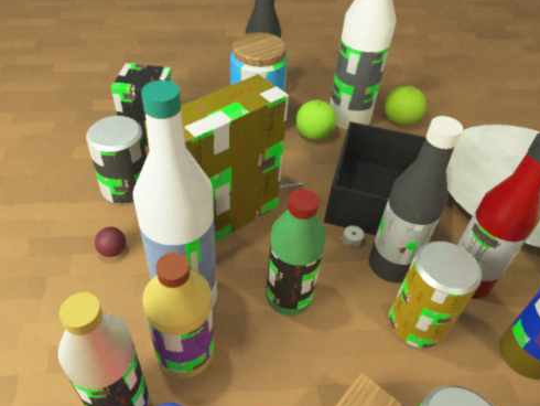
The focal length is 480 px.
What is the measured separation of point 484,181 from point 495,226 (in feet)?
0.840

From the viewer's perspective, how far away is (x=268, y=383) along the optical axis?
530 mm

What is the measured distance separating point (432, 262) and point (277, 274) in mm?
163

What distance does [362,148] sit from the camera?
0.763 meters

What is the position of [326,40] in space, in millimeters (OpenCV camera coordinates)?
(124, -357, 1053)

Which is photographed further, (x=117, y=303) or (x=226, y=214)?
(x=226, y=214)

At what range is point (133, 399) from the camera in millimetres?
452

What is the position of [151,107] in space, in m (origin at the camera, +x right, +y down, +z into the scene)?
(-0.094, -0.075, 0.373)

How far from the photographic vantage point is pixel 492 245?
54.9 centimetres

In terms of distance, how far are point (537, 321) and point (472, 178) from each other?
310mm

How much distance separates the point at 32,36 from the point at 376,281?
34.64 inches

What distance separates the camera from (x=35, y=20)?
105.5 cm

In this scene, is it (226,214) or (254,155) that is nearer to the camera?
(254,155)

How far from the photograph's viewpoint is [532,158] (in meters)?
0.479

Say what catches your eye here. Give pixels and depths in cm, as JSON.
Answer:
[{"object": "can", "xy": [117, 157], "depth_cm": 62.3}, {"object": "bottle", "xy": [511, 211], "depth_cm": 51.5}, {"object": "gear", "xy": [353, 236], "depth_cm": 65.8}]

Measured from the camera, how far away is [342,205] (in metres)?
0.658

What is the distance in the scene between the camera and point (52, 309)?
0.572 metres
